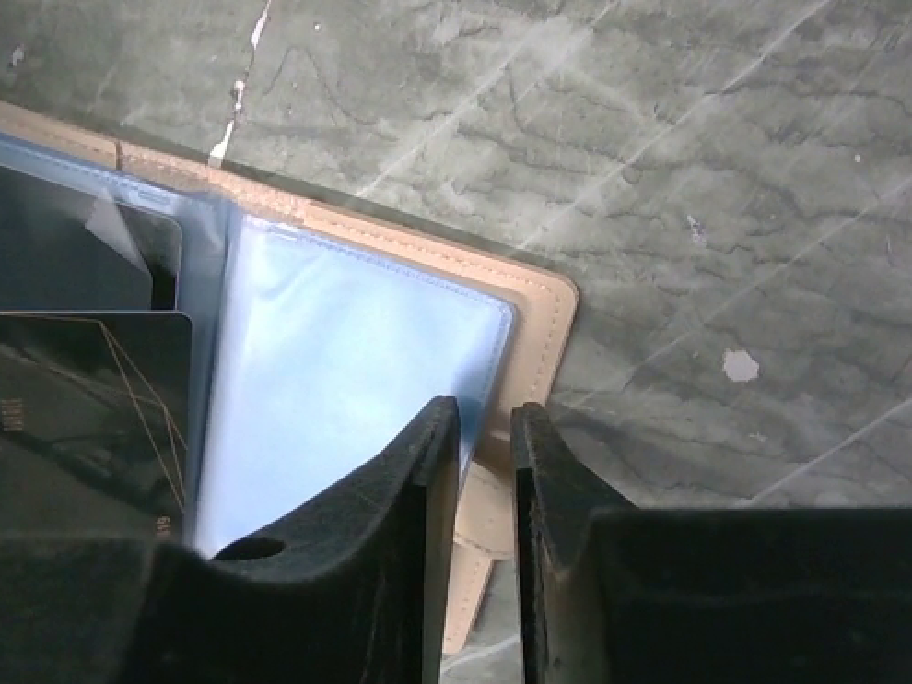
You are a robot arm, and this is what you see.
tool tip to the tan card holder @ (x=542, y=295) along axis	1.8 cm
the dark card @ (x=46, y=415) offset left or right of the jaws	9.5 cm to the left
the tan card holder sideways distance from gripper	0.9 cm to the right
